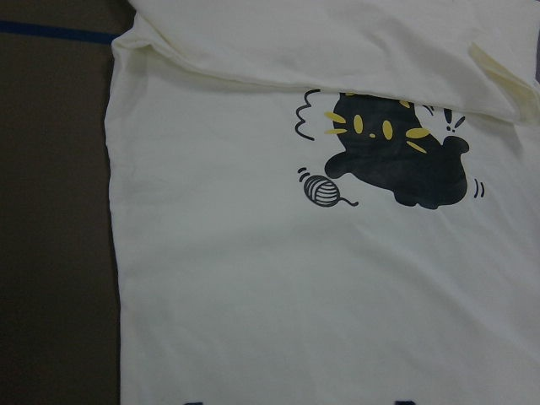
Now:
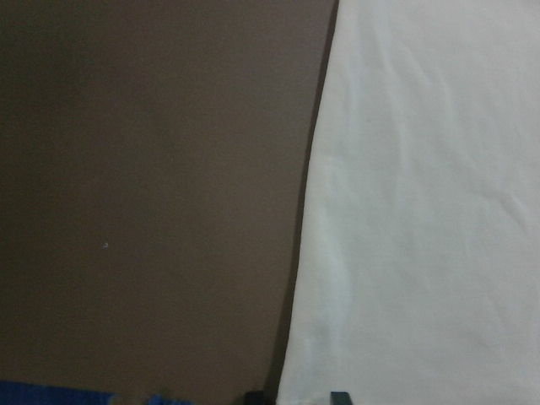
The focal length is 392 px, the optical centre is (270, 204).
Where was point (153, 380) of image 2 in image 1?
out of view
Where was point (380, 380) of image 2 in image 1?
out of view
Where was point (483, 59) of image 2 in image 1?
[243, 314]
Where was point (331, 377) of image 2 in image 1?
out of view
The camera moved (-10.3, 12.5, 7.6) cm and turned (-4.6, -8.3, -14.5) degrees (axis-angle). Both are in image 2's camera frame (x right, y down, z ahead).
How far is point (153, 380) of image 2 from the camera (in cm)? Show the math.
Match in image 1: out of view, so can't triangulate
Estimated depth ≈ 14.3 cm
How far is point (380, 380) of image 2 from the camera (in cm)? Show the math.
Match in image 1: out of view, so can't triangulate
Estimated depth ≈ 16.3 cm
